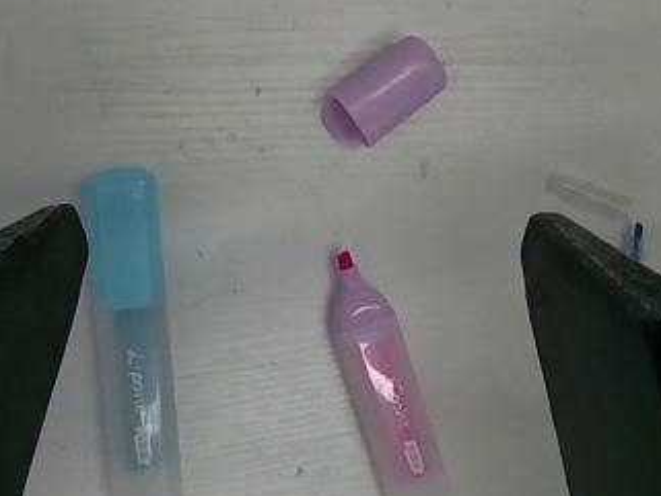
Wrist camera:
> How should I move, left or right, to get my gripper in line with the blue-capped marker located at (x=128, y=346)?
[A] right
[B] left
[B] left
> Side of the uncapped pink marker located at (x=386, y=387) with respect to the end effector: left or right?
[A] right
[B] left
[A] right
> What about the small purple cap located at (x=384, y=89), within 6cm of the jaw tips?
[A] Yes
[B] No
[B] No
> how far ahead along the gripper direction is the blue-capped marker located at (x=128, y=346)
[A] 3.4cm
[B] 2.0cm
[A] 3.4cm
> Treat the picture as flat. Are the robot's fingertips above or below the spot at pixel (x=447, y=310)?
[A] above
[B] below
[A] above
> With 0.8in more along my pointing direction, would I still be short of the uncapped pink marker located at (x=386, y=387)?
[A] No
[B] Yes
[B] Yes
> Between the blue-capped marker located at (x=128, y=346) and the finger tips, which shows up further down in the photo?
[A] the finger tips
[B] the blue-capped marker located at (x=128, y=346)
[B] the blue-capped marker located at (x=128, y=346)
